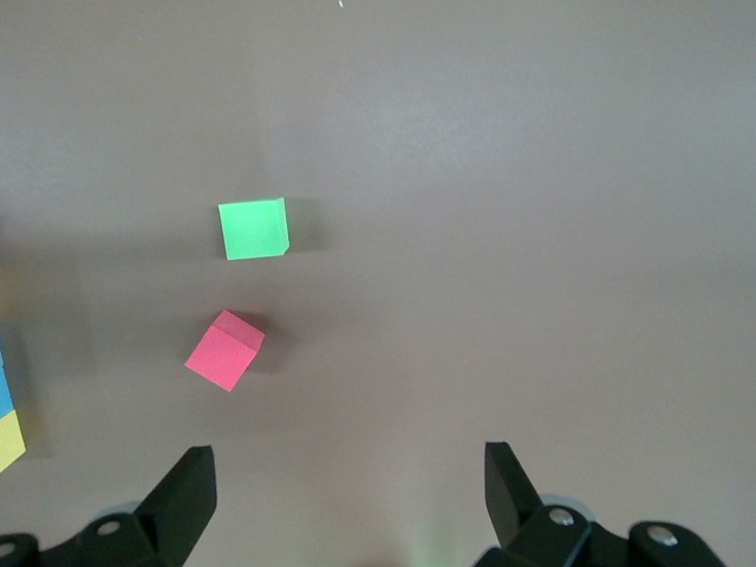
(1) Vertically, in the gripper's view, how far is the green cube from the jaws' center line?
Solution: Up 8.0 cm.
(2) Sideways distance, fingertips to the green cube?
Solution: Left 12.0 cm.
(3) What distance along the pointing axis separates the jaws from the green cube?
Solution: About 33.9 cm.
